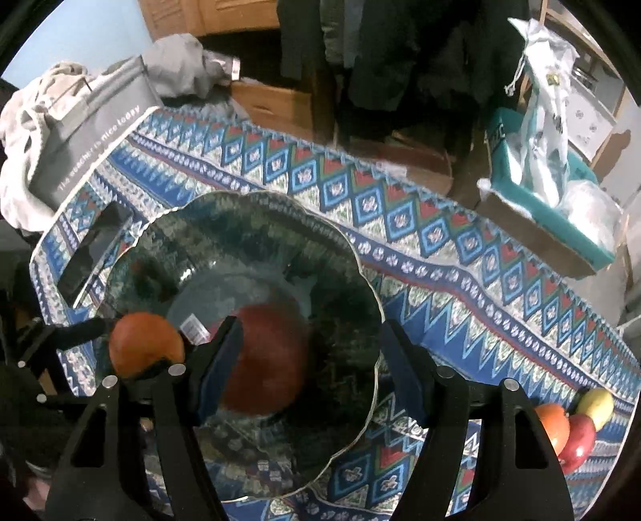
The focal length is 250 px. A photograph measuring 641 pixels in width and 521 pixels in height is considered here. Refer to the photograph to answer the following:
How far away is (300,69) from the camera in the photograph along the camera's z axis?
0.405 meters

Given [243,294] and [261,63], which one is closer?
[243,294]

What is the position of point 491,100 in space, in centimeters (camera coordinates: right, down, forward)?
(33.8, -29.6, 29.3)

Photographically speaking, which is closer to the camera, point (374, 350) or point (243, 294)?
point (374, 350)

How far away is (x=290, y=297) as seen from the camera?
20.4 centimetres

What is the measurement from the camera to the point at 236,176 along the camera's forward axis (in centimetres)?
26.7

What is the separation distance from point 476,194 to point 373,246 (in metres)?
0.292

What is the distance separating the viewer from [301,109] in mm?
623

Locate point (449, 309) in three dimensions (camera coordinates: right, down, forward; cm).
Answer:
(10.5, 3.8, 16.2)

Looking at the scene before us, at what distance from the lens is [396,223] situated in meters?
0.222

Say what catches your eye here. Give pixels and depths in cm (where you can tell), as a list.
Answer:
- patterned blue cloth [440, 248]: 19.8 cm
- dark phone [94, 251]
- teal box [553, 208]
- grey bag [93, 131]

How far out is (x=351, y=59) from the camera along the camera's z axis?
0.337 meters

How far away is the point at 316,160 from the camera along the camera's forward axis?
0.823 feet

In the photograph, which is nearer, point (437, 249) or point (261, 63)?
point (437, 249)

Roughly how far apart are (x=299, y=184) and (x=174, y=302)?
0.173 meters

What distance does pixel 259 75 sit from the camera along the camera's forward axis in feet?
2.202

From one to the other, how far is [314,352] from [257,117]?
814 millimetres

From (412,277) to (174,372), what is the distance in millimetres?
186
